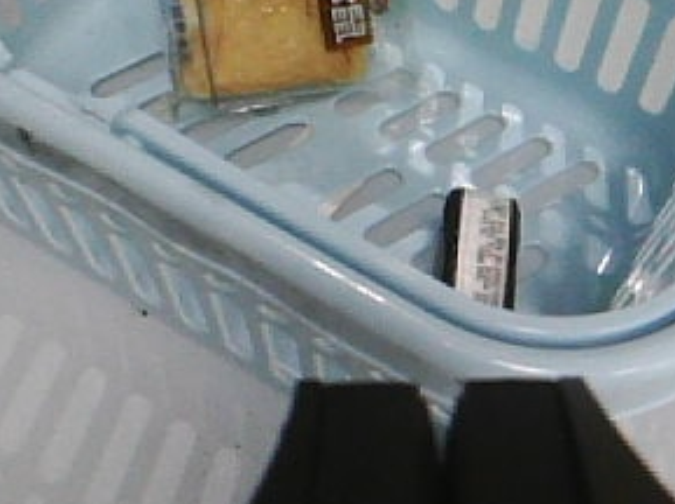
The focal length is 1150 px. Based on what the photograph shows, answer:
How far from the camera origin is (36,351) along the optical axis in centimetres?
43.1

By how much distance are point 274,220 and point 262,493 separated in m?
0.150

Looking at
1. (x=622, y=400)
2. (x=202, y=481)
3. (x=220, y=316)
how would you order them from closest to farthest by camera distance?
(x=622, y=400), (x=220, y=316), (x=202, y=481)

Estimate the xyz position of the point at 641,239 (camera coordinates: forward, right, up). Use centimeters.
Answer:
(44.3, 11.8, 0.5)

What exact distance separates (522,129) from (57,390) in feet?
0.678

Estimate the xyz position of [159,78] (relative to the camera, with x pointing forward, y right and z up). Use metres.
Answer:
(0.480, -0.074, 0.072)

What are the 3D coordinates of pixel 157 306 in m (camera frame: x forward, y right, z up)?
(0.421, -0.064, -0.019)

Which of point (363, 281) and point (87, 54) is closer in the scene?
point (363, 281)

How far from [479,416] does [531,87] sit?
381mm

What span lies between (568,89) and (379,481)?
38.8 cm

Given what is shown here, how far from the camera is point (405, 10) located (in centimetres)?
48.4

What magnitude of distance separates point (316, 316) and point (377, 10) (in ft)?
0.707

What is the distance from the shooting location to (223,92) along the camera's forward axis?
445 millimetres

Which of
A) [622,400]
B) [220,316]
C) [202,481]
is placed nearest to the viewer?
[622,400]

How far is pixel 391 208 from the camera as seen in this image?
450 mm

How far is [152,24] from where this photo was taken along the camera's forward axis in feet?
1.617

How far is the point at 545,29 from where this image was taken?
1.462 ft

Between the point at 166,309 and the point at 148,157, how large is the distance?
16.7 cm

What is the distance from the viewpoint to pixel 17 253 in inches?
17.70

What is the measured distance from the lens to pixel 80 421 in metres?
0.419

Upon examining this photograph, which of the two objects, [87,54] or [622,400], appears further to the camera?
[87,54]

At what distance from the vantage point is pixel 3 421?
418 millimetres
